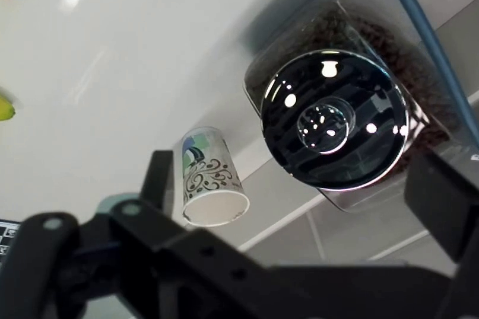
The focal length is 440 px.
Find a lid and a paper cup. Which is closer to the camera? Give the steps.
Lid: at (335, 108), depth ≈ 36.5 cm
Paper cup: at (216, 200), depth ≈ 57.9 cm
Depths: 36.5 < 57.9
Answer: lid
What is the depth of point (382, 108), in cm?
35.3
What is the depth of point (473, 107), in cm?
48.4
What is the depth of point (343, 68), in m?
0.364
